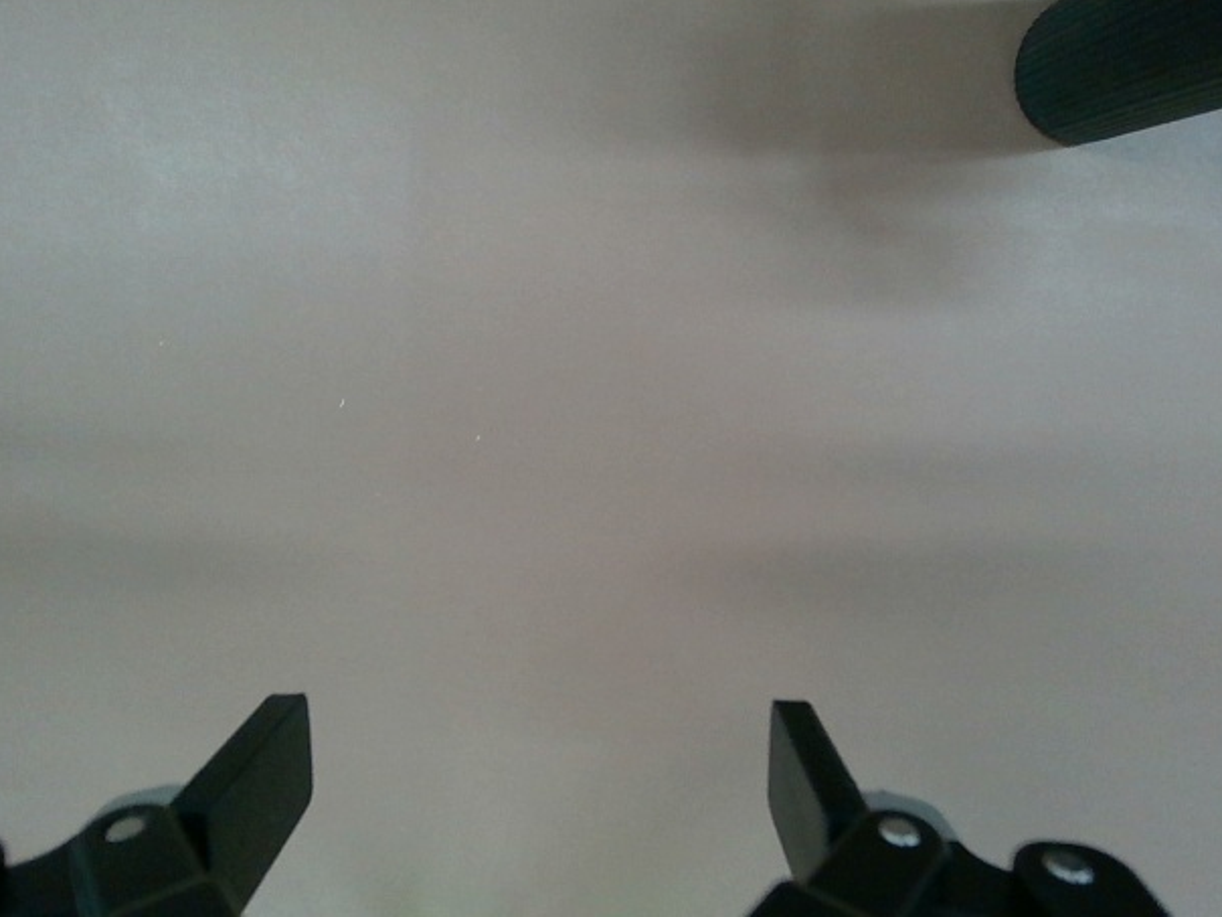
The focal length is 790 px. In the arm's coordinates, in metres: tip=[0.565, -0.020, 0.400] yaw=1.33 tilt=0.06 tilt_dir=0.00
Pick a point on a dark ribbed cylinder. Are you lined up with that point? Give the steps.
Dark ribbed cylinder: pixel (1138, 47)
Spot straight below the gripper: (571, 421)
Offset right in the picture ≈ 0.294 m
Offset up in the picture ≈ 0.211 m
Picture right, in the arm's axes = (cos(yaw), sin(yaw)) = (cos(1.33), sin(1.33)) = (0.238, 0.971)
Picture up, in the arm's axes = (-sin(yaw), cos(yaw)) = (-0.971, 0.238)
Move = offset right · picture right + offset up · picture up = 0.294 · (0.238, 0.971) + 0.211 · (-0.971, 0.238) = (-0.135, 0.336) m
Target = tip + move = (0.565, -0.020) + (-0.135, 0.336) = (0.430, 0.316) m
Length of the move = √((-0.135)² + 0.336²) = 0.362 m
Lined up (within 0.02 m)? 0.362 ≥ 0.02, so no
